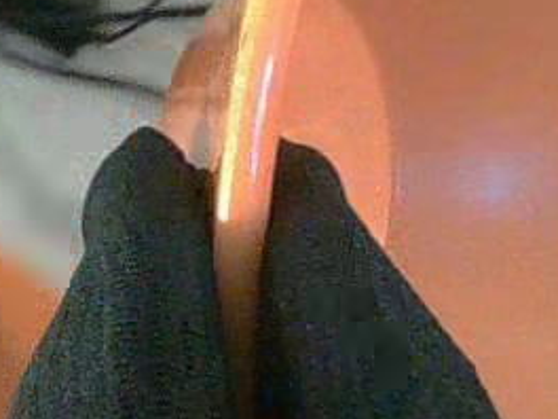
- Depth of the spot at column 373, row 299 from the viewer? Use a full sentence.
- The spot at column 373, row 299 lies at roughly 70 mm from the camera.
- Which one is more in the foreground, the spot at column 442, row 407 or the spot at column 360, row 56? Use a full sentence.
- Weighing the spot at column 442, row 407 against the spot at column 360, row 56 for camera distance, the nearer is the spot at column 442, row 407.
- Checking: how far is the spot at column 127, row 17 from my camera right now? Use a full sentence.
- The spot at column 127, row 17 appears at a camera distance of 478 mm.
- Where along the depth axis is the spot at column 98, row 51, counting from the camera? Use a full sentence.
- Relative to the camera, the spot at column 98, row 51 sits at a depth of 479 mm.
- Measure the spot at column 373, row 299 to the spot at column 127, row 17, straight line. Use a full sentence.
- Measured in 3D, the distance from the spot at column 373, row 299 to the spot at column 127, row 17 is 434 mm.
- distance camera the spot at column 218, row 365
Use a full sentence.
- Relative to the camera, the spot at column 218, row 365 sits at a depth of 65 mm.
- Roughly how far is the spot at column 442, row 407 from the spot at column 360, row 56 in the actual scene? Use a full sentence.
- In the real scene, the spot at column 442, row 407 and the spot at column 360, row 56 are separated by 130 mm, point to point.
